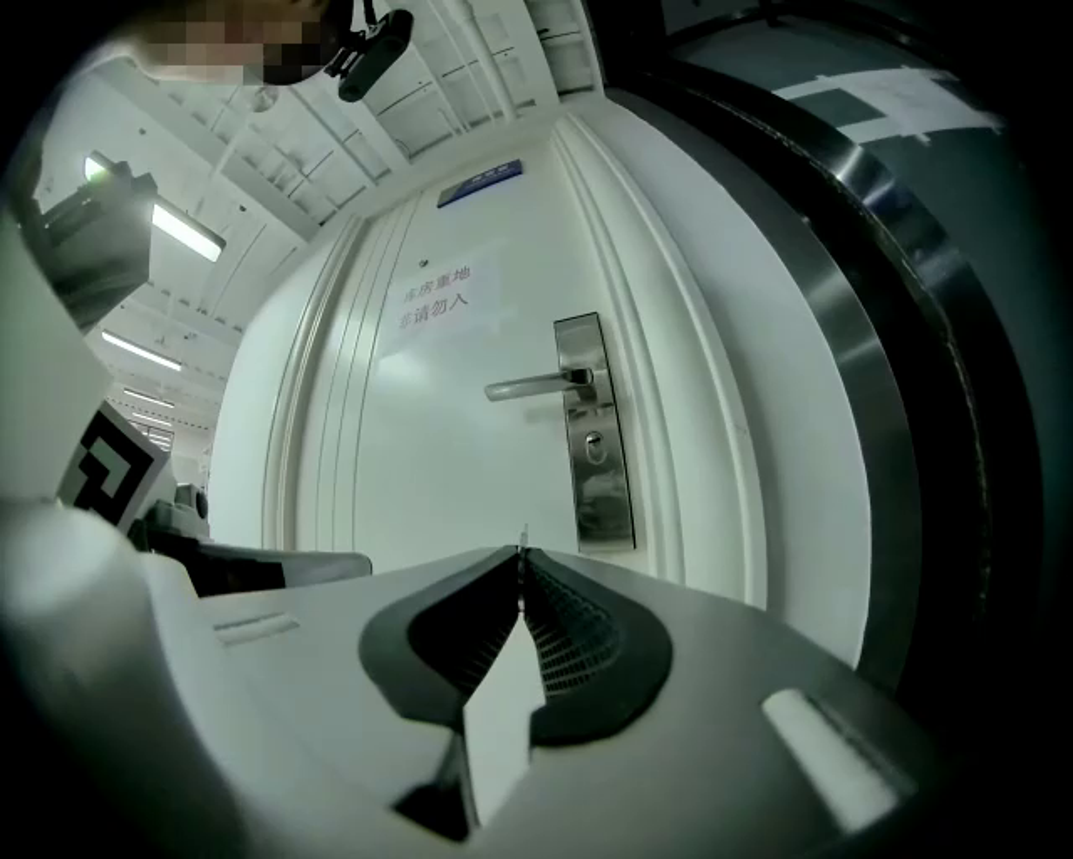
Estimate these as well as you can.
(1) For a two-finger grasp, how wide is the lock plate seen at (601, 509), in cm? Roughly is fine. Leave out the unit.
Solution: 7
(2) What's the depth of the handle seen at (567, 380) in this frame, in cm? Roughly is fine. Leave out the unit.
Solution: 29
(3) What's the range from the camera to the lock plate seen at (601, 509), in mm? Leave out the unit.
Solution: 292
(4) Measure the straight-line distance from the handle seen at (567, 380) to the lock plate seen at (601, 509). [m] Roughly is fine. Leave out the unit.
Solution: 0.16
